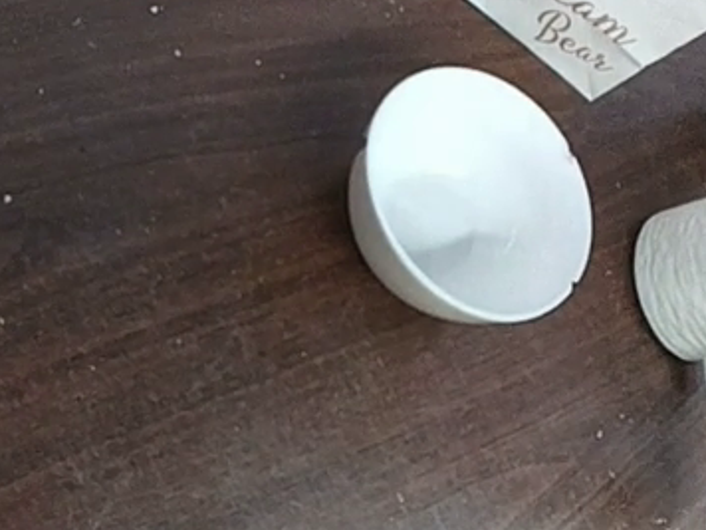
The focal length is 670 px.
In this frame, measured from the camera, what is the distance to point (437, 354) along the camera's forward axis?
12.69 inches

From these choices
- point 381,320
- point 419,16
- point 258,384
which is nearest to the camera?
point 258,384

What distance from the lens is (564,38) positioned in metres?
0.392

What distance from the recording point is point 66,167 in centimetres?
27.4

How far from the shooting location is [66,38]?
0.290m

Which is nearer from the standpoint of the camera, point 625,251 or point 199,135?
point 199,135

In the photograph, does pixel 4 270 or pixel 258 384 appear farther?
pixel 258 384

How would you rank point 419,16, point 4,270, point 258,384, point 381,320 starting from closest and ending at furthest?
1. point 4,270
2. point 258,384
3. point 381,320
4. point 419,16

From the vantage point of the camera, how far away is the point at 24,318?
0.819 feet

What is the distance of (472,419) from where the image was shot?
320 millimetres

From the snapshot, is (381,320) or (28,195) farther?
(381,320)

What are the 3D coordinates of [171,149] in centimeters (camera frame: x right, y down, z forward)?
(-8.2, -5.4, 29.6)

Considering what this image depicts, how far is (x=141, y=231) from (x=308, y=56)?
0.131m

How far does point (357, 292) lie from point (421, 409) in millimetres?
63

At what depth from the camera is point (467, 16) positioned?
1.308 feet

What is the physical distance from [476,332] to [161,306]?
0.157m

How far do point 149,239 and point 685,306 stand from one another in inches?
11.65

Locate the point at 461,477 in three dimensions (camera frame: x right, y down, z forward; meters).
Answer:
(0.053, 0.102, 0.309)

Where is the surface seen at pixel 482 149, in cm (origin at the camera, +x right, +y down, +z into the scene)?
(6.4, -5.7, 32.3)

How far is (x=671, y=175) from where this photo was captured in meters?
0.443

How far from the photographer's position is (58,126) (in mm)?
277

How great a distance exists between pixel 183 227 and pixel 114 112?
0.065 meters

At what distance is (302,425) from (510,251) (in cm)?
13.0
